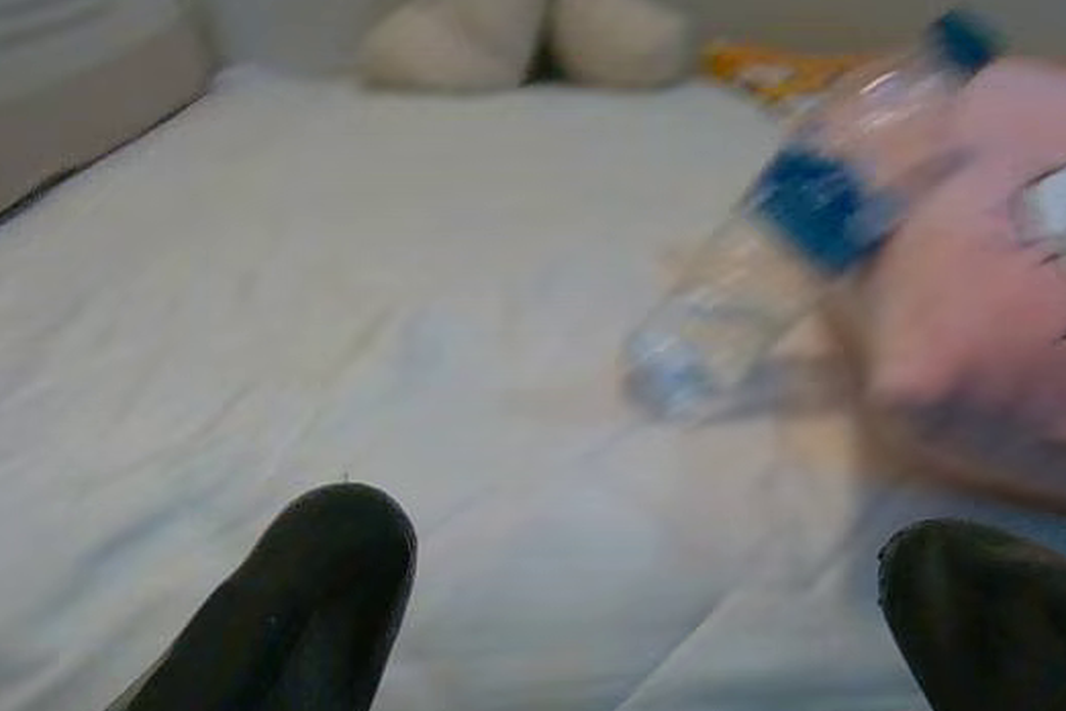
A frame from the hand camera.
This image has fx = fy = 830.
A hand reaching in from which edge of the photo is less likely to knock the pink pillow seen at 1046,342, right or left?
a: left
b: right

a

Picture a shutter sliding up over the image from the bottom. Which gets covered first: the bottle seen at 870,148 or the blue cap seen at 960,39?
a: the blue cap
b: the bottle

b

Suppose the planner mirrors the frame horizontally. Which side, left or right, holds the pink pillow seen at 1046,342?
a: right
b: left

b

